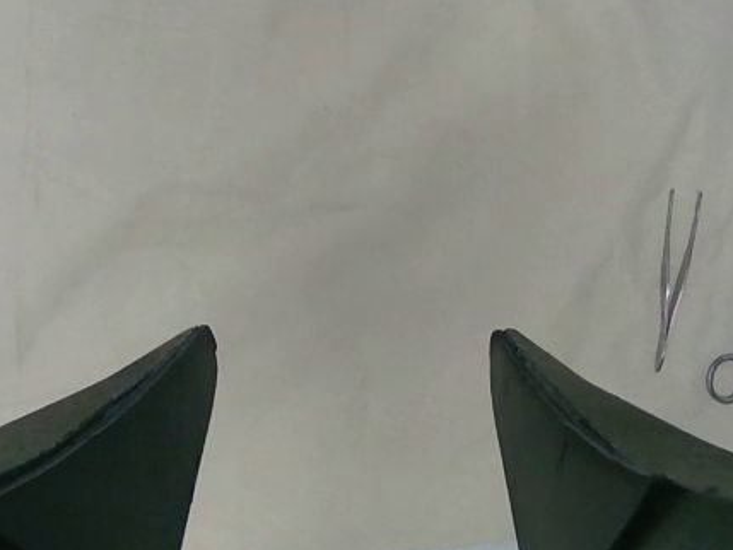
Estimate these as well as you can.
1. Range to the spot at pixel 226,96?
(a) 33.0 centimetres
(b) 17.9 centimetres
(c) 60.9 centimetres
a
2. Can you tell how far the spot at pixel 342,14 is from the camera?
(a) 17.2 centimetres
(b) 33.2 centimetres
b
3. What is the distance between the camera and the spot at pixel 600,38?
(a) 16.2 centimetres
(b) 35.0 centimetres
b
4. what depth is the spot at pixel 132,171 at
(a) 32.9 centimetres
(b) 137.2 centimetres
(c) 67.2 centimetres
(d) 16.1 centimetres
a
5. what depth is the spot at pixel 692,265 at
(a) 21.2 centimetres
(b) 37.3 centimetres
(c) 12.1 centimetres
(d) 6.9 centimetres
b
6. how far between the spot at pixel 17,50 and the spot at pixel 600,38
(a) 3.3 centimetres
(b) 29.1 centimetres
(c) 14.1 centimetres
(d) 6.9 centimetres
b
